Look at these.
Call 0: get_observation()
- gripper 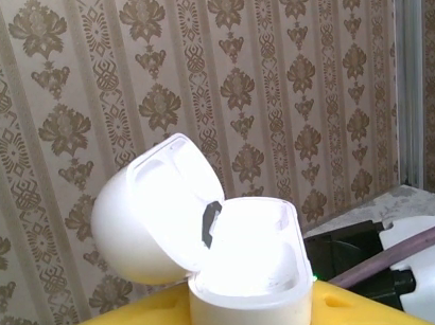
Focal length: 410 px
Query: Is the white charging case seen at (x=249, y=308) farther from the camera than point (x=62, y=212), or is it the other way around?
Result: point (x=62, y=212)
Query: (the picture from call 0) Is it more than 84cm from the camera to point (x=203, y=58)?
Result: no
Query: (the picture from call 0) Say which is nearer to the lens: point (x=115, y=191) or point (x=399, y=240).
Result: point (x=115, y=191)
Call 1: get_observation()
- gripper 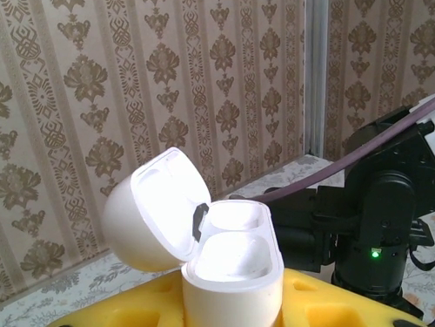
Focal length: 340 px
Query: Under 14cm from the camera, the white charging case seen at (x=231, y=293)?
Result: yes
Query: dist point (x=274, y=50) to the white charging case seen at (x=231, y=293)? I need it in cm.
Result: 79.0
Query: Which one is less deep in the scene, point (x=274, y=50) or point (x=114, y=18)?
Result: point (x=114, y=18)
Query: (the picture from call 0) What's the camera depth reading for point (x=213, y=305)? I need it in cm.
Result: 6.3
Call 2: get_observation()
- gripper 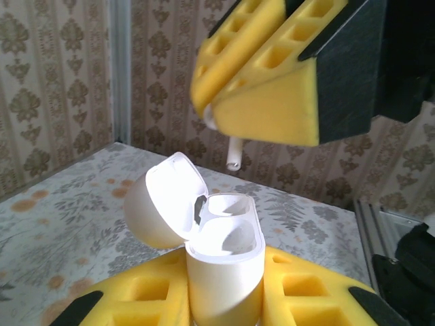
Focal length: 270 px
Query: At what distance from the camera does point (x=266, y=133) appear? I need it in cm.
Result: 9.7
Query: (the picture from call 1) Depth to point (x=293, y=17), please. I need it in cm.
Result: 79.6
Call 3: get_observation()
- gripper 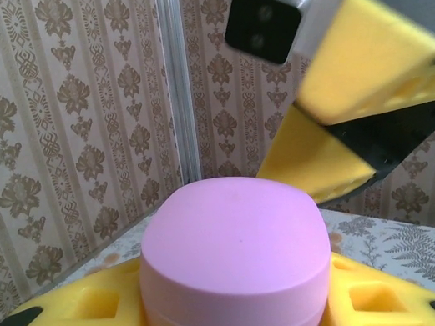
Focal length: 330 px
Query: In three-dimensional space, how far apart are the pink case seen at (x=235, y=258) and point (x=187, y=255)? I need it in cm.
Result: 0.9
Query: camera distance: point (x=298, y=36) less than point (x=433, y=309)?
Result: no
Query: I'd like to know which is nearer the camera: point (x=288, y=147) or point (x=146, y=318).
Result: point (x=146, y=318)
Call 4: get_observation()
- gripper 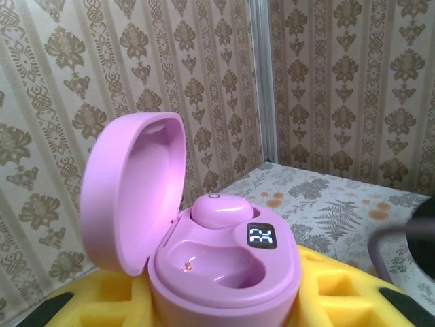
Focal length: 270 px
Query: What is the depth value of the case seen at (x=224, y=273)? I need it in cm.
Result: 7.1
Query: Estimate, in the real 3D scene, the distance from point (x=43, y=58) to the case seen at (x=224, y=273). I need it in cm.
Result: 54.2
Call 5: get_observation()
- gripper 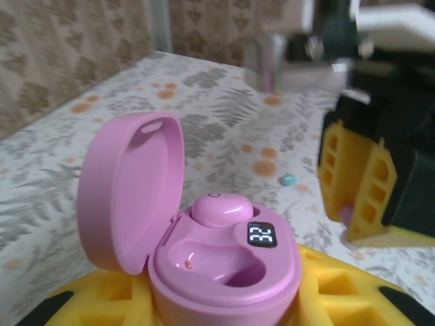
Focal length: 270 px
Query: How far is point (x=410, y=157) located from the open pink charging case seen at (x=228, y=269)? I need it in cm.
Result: 8.8
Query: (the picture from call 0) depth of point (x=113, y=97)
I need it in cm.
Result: 60.6
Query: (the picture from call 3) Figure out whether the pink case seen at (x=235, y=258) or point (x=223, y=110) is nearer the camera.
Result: pink case seen at (x=235, y=258)
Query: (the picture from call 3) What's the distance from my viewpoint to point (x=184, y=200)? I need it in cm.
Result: 7.6
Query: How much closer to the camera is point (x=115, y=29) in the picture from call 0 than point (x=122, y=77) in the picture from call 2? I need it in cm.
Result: 18.7
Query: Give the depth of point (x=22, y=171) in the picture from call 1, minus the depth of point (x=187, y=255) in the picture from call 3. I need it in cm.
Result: 45.7
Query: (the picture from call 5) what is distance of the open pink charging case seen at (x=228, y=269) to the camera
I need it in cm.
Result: 7.1
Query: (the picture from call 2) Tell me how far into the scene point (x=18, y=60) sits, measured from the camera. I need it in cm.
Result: 50.9
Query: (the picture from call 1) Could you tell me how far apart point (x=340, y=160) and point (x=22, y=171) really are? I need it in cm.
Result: 47.1
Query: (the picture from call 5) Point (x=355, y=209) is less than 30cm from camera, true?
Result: yes
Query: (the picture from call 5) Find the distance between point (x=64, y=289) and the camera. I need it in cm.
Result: 6.5
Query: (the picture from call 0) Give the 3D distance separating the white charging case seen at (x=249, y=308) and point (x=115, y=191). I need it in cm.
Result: 2.7
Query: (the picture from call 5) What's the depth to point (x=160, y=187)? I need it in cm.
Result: 9.7
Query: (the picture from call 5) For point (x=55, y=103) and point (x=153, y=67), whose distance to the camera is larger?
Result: point (x=153, y=67)
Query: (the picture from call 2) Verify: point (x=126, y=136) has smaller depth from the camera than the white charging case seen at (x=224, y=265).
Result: no
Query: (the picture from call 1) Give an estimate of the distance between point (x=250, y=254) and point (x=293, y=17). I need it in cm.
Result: 82.5
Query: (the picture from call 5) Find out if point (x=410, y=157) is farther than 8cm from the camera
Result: yes
